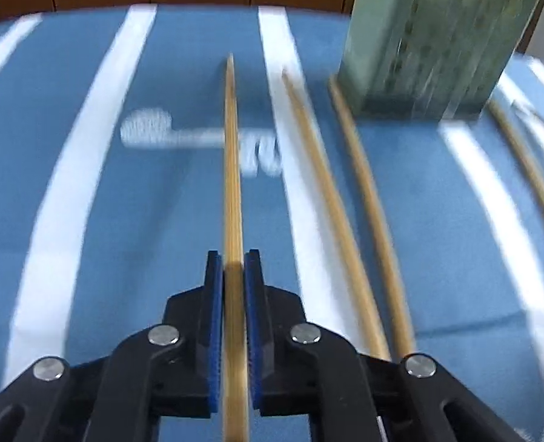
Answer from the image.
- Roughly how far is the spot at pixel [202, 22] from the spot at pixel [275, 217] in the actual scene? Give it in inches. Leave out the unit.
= 8.8
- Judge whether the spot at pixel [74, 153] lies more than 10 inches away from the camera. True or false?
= false
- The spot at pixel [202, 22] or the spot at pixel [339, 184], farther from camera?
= spot at pixel [202, 22]
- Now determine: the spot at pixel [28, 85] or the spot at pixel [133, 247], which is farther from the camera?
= spot at pixel [28, 85]
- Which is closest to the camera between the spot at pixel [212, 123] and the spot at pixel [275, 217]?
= spot at pixel [275, 217]
